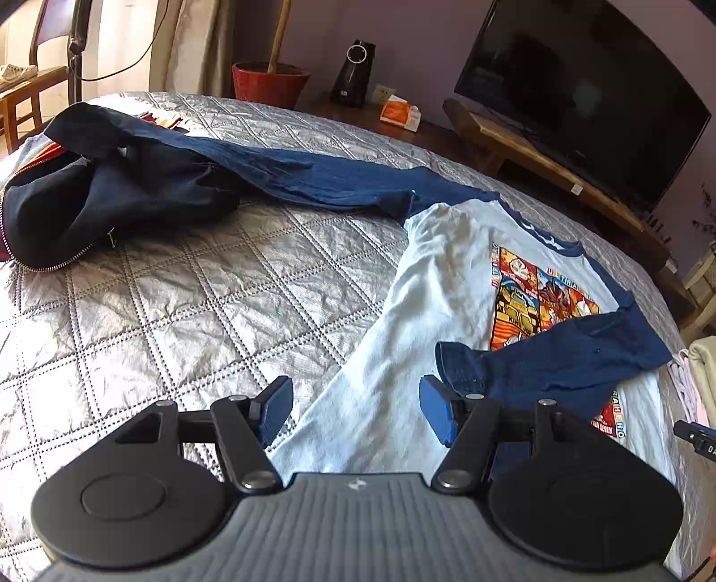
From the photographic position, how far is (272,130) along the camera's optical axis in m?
0.415

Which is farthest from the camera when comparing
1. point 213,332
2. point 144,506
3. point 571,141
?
point 571,141

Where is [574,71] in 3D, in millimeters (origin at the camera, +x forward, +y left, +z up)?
(739, -747, 795)

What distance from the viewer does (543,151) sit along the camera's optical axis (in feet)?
3.060

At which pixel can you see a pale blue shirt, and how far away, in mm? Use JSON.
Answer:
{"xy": [429, 313], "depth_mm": 251}

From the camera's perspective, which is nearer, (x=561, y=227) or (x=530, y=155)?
(x=561, y=227)

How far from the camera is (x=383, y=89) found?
115.7 cm

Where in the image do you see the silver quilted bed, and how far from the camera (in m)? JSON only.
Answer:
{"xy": [178, 313], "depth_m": 0.199}

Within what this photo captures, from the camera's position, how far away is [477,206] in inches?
16.47

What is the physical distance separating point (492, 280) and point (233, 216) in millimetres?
253

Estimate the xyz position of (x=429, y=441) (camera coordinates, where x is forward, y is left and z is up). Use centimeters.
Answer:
(18.9, -4.5, -8.4)

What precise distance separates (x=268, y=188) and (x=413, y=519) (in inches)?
11.87

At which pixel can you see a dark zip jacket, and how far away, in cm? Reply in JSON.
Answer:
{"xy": [103, 206], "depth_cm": 18.3}

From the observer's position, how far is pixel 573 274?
395mm

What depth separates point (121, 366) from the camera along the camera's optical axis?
16.2cm

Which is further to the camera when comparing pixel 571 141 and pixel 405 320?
pixel 571 141

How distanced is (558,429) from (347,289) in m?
0.195

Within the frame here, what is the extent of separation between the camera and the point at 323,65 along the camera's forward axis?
43.23 inches

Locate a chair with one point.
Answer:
(27, 93)

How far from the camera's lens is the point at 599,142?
0.907 metres

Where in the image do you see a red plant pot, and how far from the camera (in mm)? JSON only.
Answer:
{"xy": [268, 83], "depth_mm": 800}

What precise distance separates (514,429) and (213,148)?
12.67 inches
